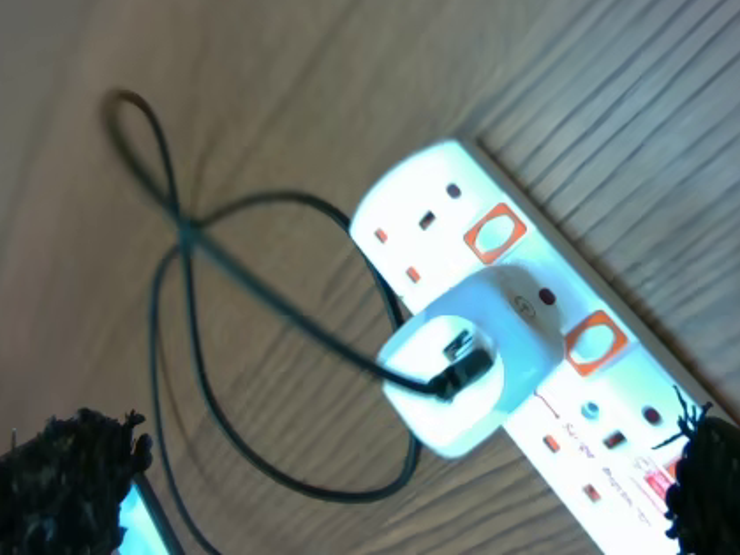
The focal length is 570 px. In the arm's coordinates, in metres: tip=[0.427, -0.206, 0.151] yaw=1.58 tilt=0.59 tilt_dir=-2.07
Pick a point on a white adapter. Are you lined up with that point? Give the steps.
White adapter: pixel (483, 316)
Going straight down, the gripper lands at: (603, 279)
Error right in the picture ≈ -0.029 m
Error up in the picture ≈ -0.008 m
Picture right, in the arm's axes = (cos(yaw), sin(yaw)) = (cos(1.58), sin(1.58)) = (-0.009, 1.000)
Picture up, in the arm's axes = (-sin(yaw), cos(yaw)) = (-1.000, -0.009)
Move = error right * picture right + error up * picture up = -0.029 * (-0.009, 1.000) + (-0.008) * (-1.000, -0.009) = (0.008, -0.029) m
New position = tip + move = (0.427, -0.206) + (0.008, -0.029) = (0.435, -0.235) m
Distance to move = sqrt(0.008^2 + (-0.029)^2) = 0.030 m
Lined up (within 0.02 m)? 0.030 >= 0.02, so no
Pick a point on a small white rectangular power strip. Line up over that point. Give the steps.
Small white rectangular power strip: pixel (444, 219)
Going straight down, the gripper lands at: (603, 279)
Error right in the picture ≈ -0.061 m
Error up in the picture ≈ 0.020 m
Picture right, in the arm's axes = (cos(yaw), sin(yaw)) = (cos(1.58), sin(1.58)) = (-0.009, 1.000)
Picture up, in the arm's axes = (-sin(yaw), cos(yaw)) = (-1.000, -0.009)
Move = error right * picture right + error up * picture up = -0.061 * (-0.009, 1.000) + 0.020 * (-1.000, -0.009) = (-0.019, -0.061) m
New position = tip + move = (0.427, -0.206) + (-0.019, -0.061) = (0.408, -0.267) m
Distance to move = sqrt((-0.019)^2 + (-0.061)^2) = 0.064 m
Already lined up (within 0.02 m)? 0.064 >= 0.02, so no
